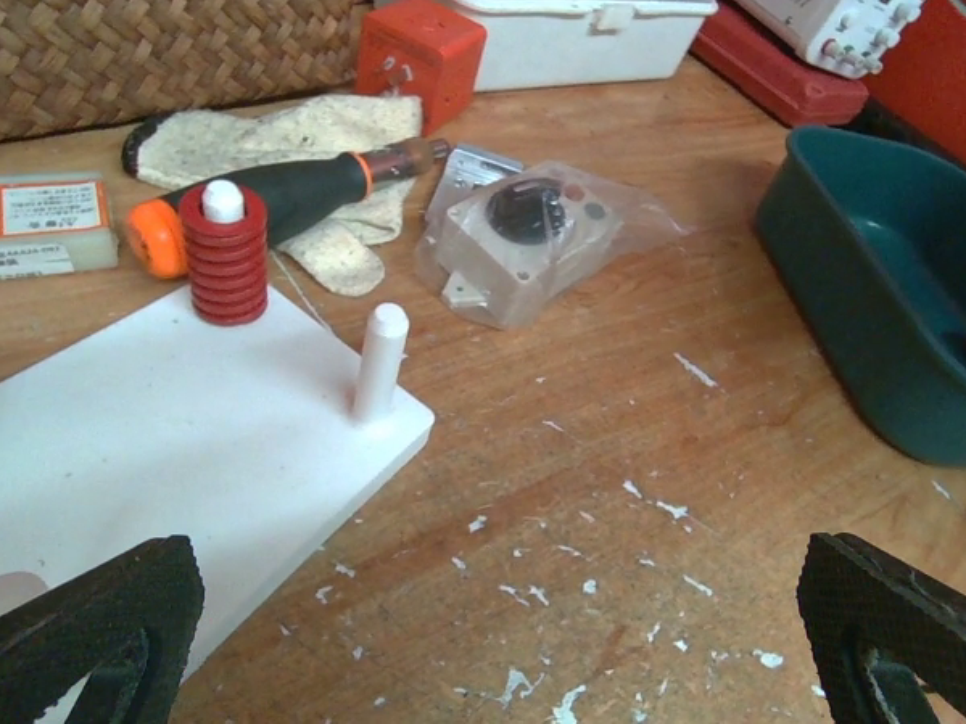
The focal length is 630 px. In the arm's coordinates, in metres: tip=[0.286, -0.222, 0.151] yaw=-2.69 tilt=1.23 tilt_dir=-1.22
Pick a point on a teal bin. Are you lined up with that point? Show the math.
Teal bin: pixel (895, 320)
Where the gripper would land, going straight down: below the image
Offset right in the image ≈ 0.225 m
Offset up in the image ≈ 0.184 m
Image right, in the arm's axes = (cos(yaw), sin(yaw)) = (cos(-2.69), sin(-2.69)) = (-0.900, -0.436)
Image up, in the arm's axes = (-sin(yaw), cos(yaw)) = (0.436, -0.900)
Move = offset right × image right + offset up × image up = 0.225 × (-0.900, -0.436) + 0.184 × (0.436, -0.900) = (-0.122, -0.264) m
New position = tip + move = (0.286, -0.222) + (-0.122, -0.264) = (0.164, -0.486) m
Length of the move = √((-0.122)² + (-0.264)²) = 0.291 m
Lined up (within 0.02 m)? 0.291 ≥ 0.02, so no
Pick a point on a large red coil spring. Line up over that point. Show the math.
Large red coil spring: pixel (227, 253)
Where the gripper would land, going straight down: below the image
Offset right in the image ≈ -0.083 m
Offset up in the image ≈ 0.139 m
Image right, in the arm's axes = (cos(yaw), sin(yaw)) = (cos(-2.69), sin(-2.69)) = (-0.900, -0.436)
Image up, in the arm's axes = (-sin(yaw), cos(yaw)) = (0.436, -0.900)
Move = offset right × image right + offset up × image up = -0.083 × (-0.900, -0.436) + 0.139 × (0.436, -0.900) = (0.135, -0.089) m
New position = tip + move = (0.286, -0.222) + (0.135, -0.089) = (0.421, -0.311) m
Length of the move = √(0.135² + (-0.089)²) = 0.162 m
Lined up to begin with (within 0.02 m)? 0.162 ≥ 0.02, so no
